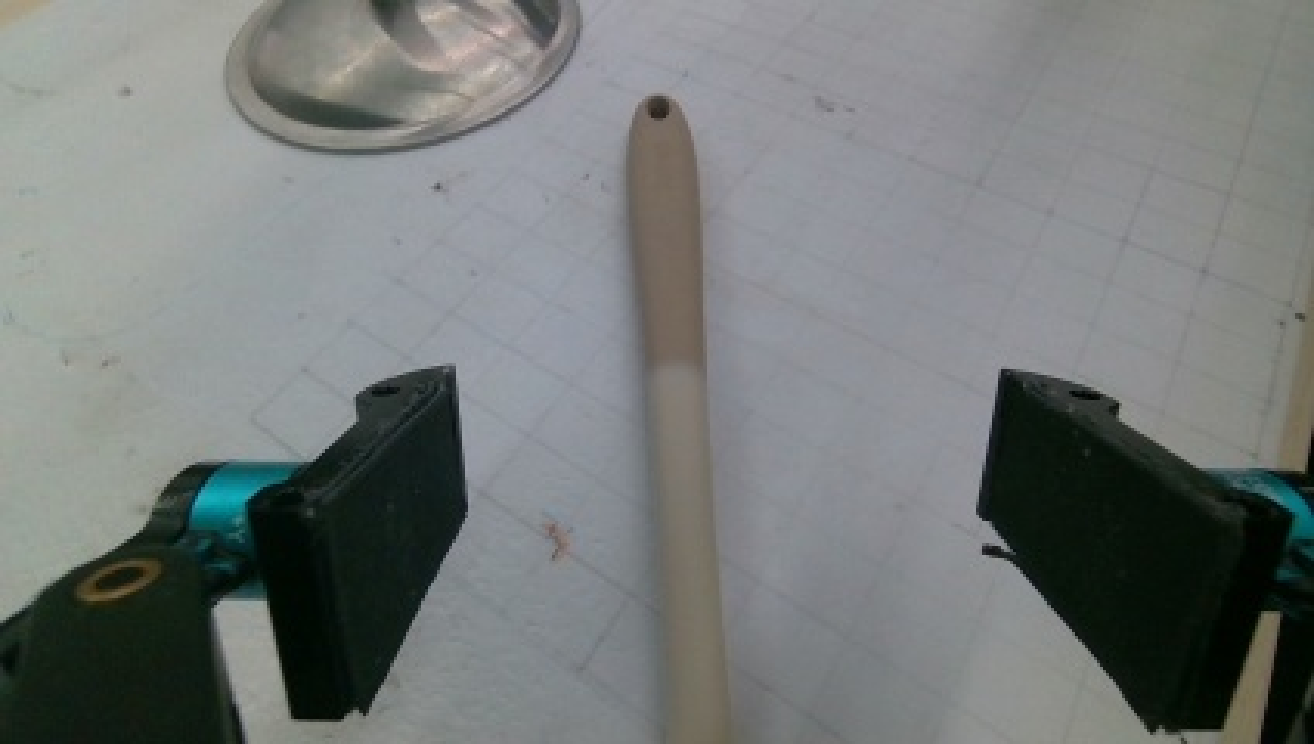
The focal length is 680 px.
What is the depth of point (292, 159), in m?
0.250
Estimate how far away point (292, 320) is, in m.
0.210
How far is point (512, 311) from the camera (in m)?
0.209
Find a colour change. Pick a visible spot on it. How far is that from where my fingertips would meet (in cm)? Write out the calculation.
Where the fingertips would meet: at (714, 416), depth ≈ 11.4 cm
Colour change: at (677, 373), depth ≈ 19.2 cm
Ahead = object depth − fingertip depth = 19.2 − 11.4 = 7.8 cm
Right of the fingertips ≈ -0.4 cm
Down from the fingertips ≈ -0.7 cm
Straight-line distance = √(ahead² + right² + down²) = √(7.8² + (-0.4)² + (-0.7)²) = 7.8 cm
